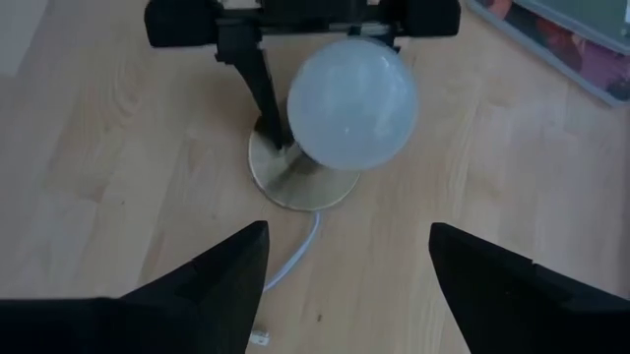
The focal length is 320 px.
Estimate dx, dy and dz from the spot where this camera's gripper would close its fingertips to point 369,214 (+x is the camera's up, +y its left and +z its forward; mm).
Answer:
(-14, -36, 176)

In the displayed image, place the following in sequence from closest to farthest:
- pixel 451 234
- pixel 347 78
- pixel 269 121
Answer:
pixel 451 234 < pixel 347 78 < pixel 269 121

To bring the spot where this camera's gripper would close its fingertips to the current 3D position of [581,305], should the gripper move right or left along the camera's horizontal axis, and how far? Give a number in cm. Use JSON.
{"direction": "right", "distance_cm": 3.6}

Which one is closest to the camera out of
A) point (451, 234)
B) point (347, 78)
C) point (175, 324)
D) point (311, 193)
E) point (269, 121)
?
point (175, 324)

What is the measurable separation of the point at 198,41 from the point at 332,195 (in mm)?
157

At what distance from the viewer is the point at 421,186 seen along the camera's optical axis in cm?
29.9

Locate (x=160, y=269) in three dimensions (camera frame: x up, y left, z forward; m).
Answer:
(-0.070, 0.119, 0.244)

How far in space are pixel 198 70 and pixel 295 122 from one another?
155 millimetres

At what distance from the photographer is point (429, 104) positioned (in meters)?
0.313

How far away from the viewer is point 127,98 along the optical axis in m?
0.257

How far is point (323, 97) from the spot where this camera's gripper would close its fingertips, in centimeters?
7.3

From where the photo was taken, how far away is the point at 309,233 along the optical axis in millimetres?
271

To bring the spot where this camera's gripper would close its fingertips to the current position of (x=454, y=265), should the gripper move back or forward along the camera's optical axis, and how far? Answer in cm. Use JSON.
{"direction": "back", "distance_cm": 1.9}

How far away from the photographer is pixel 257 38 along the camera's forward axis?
0.198 meters

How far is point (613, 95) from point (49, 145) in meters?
0.547

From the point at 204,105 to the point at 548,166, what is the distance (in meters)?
0.345

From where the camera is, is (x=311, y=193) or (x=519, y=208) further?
(x=519, y=208)

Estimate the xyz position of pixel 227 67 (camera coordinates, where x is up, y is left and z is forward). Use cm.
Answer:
(9.6, 7.7, 27.7)

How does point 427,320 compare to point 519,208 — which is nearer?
point 427,320

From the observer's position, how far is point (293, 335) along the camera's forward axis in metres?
0.256

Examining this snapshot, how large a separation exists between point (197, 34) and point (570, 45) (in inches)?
15.39

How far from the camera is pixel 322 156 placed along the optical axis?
166mm

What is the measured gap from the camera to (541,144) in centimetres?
33.4

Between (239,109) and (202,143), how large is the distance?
4.2 cm

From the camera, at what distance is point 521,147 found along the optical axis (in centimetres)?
32.8

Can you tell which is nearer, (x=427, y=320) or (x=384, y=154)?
(x=384, y=154)

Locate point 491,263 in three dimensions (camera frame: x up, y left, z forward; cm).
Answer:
(-2.0, -4.1, 7.5)
